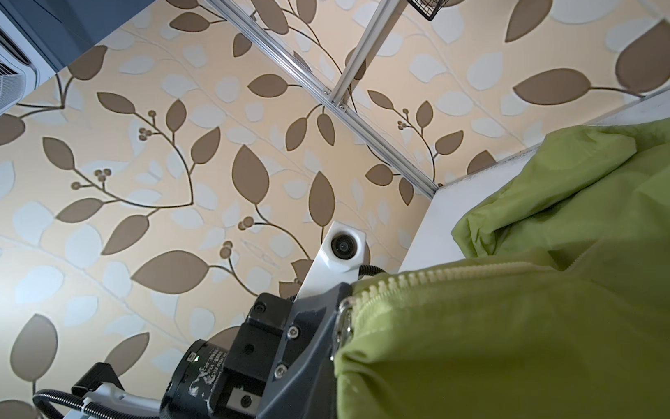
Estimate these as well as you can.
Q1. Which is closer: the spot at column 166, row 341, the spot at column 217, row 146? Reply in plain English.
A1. Going with the spot at column 166, row 341.

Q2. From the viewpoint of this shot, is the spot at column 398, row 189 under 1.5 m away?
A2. yep

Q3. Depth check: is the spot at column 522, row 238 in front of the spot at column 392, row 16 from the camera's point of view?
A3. yep

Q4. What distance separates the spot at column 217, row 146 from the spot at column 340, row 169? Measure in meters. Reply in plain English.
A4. 0.348 m

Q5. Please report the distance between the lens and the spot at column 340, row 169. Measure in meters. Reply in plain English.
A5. It's about 0.844 m away.

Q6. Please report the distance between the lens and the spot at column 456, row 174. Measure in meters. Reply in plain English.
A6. 0.819 m.

